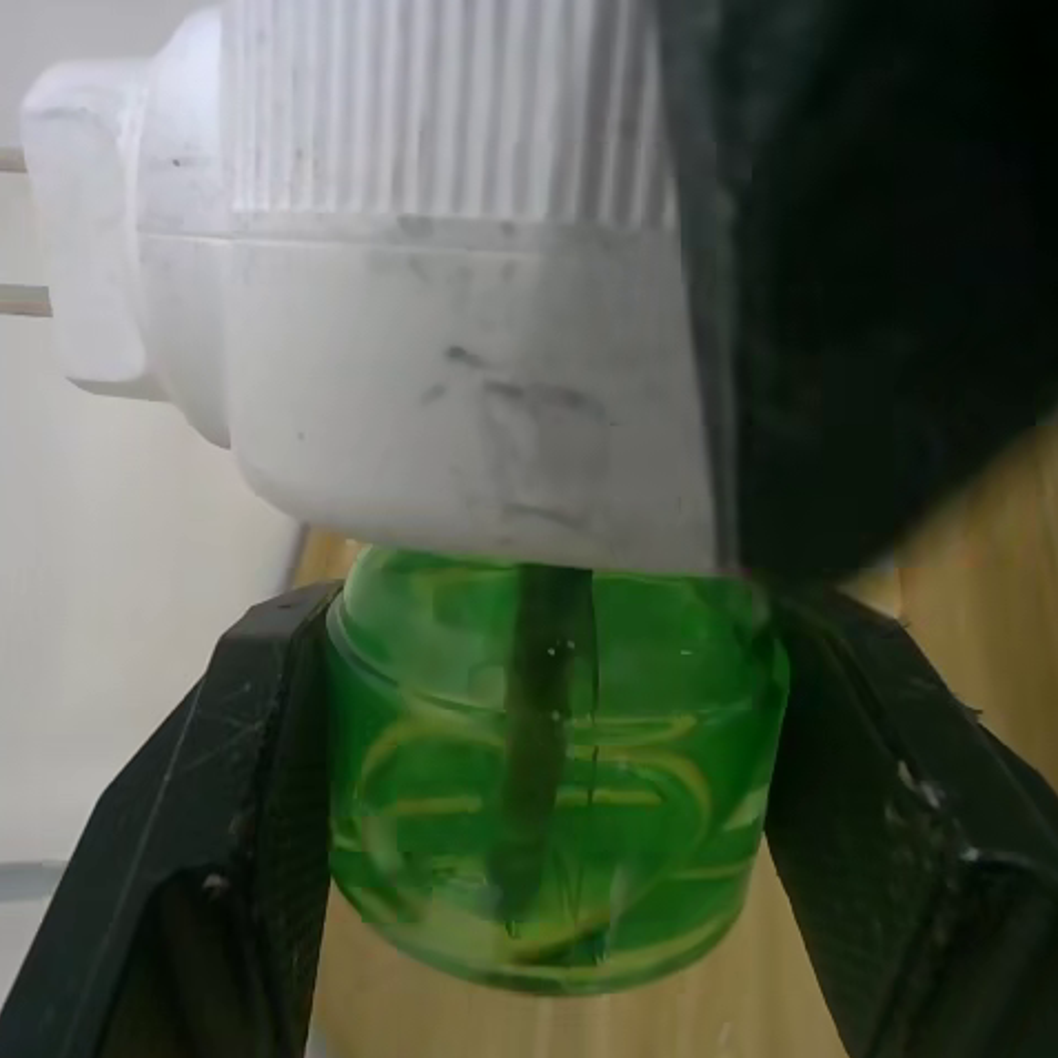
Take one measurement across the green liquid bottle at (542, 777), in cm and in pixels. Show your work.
Real size ~ 3.8 cm
Edges: (334, 759), (767, 798)
Size in pixels = sqrt((767 - 334)**2 + (798 - 759)**2) = 435 px
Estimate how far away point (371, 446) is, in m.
0.05
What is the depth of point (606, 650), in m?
0.07
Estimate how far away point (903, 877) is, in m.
0.06
